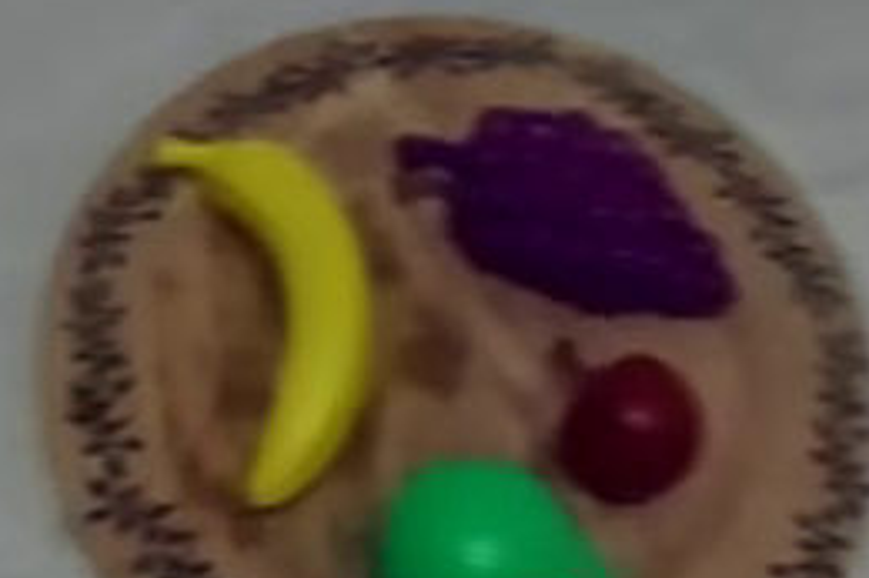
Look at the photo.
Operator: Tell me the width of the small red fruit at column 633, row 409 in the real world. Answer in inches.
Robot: 1.8 inches
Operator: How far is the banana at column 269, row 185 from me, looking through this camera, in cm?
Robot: 44.6 centimetres
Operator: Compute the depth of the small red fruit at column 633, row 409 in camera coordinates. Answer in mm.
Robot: 422 millimetres
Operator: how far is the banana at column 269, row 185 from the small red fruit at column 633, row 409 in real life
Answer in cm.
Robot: 15.0 centimetres
